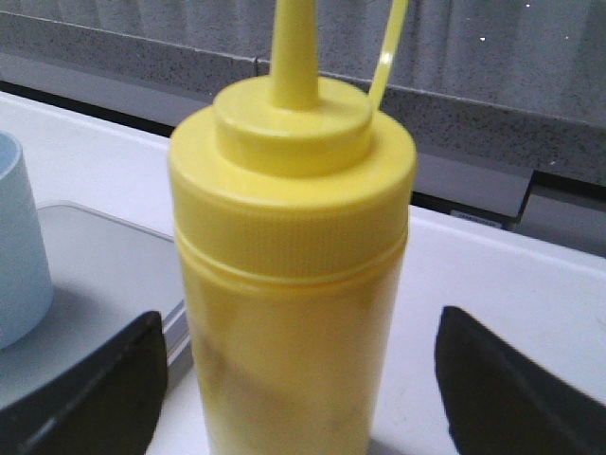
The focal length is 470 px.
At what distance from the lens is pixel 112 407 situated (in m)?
0.084

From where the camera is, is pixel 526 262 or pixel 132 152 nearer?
pixel 526 262

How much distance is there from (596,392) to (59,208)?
33.4 centimetres

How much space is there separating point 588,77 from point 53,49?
1.606 feet

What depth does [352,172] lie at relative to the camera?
101mm

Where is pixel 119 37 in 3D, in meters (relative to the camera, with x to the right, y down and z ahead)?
(-0.164, -0.162, 0.427)

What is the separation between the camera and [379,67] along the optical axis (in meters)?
0.156

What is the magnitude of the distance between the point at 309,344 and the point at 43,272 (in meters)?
0.161

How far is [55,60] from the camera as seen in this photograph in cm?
49.7

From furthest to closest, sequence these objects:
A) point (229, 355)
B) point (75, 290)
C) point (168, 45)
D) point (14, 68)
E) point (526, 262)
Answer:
point (14, 68) > point (168, 45) > point (526, 262) > point (75, 290) > point (229, 355)

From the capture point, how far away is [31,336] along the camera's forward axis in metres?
0.221

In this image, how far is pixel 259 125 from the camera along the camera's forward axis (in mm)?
98

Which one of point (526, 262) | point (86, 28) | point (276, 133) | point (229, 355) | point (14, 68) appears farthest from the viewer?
point (14, 68)

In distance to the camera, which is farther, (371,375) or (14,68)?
(14,68)

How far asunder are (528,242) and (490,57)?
0.526 feet

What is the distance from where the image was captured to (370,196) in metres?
0.096

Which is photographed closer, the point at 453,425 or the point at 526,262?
the point at 453,425

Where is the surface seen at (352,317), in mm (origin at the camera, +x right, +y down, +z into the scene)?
(13, 24, 112)

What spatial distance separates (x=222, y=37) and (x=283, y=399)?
372mm

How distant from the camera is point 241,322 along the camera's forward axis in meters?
0.110

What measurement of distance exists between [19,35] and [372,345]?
0.530 metres

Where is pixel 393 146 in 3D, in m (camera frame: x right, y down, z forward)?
(0.022, -0.017, 0.112)

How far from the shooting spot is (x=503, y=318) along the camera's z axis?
0.940ft
